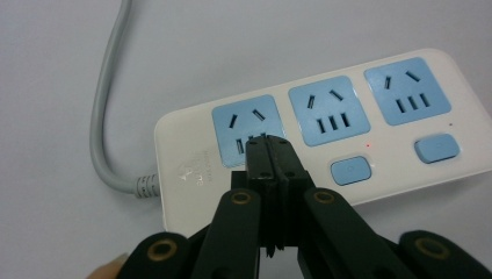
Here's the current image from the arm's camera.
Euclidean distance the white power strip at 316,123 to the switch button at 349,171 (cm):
2.8
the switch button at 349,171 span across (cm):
1.1
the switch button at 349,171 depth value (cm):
12.0
